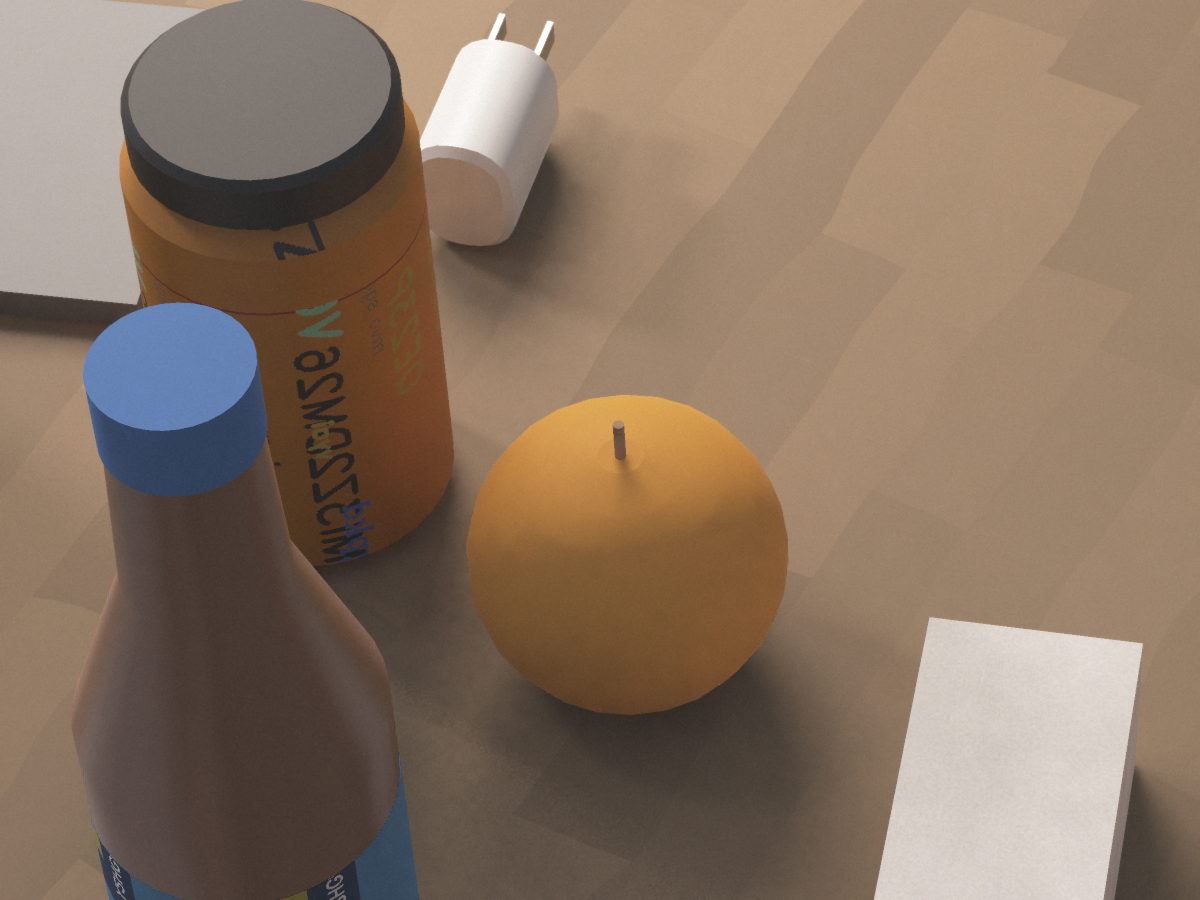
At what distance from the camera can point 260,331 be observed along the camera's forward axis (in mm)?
963

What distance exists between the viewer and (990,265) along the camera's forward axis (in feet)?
3.557

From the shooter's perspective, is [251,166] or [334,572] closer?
[251,166]

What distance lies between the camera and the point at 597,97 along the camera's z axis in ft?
3.710

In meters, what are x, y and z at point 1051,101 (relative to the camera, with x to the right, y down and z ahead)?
(0.115, -0.089, 1.121)

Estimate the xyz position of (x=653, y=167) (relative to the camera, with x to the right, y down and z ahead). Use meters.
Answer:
(0.013, -0.071, 1.113)

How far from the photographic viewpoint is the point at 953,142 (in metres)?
1.113

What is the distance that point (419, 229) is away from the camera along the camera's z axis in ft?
3.197

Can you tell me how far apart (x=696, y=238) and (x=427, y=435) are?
0.114 m

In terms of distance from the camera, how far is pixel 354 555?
1.022m

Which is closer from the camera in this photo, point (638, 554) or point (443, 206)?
point (638, 554)

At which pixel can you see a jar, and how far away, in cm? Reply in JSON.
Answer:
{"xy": [301, 251], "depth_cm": 94.7}

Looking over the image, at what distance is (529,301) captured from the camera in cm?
108.4

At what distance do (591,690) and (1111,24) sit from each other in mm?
273

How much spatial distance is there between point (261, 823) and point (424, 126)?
1.161ft

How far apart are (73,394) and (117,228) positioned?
0.162 feet

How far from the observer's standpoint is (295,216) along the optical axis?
0.942 m

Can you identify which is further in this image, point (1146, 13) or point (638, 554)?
point (1146, 13)
